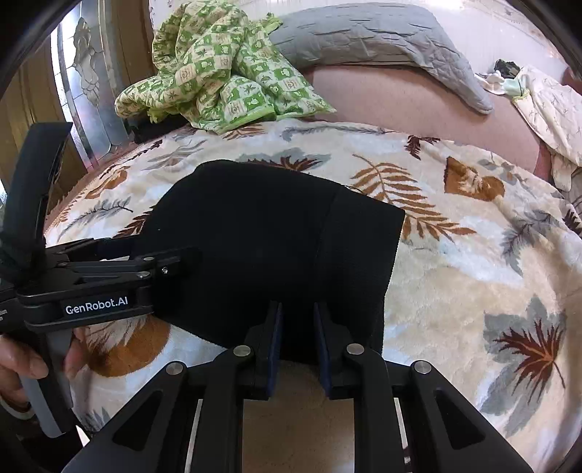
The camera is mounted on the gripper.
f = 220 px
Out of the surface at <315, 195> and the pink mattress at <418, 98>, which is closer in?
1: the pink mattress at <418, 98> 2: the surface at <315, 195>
2

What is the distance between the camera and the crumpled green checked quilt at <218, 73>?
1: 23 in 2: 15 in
2

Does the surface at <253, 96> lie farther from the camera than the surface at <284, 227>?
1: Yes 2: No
1

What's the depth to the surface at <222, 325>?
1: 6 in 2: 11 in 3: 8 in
1

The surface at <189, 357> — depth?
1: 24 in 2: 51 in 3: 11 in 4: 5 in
4

